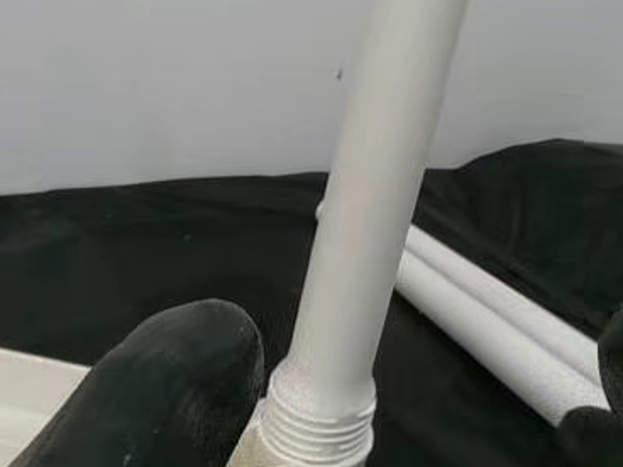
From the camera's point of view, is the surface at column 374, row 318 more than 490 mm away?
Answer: no
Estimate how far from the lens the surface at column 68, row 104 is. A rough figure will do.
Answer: It's roughly 50 cm from the lens.
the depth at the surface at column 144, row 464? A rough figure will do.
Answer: Approximately 6 cm.
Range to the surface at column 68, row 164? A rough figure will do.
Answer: I'd say 53 cm.
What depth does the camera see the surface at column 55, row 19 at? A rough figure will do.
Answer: The surface at column 55, row 19 sits about 47 cm away.
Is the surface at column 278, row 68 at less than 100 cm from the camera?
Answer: yes
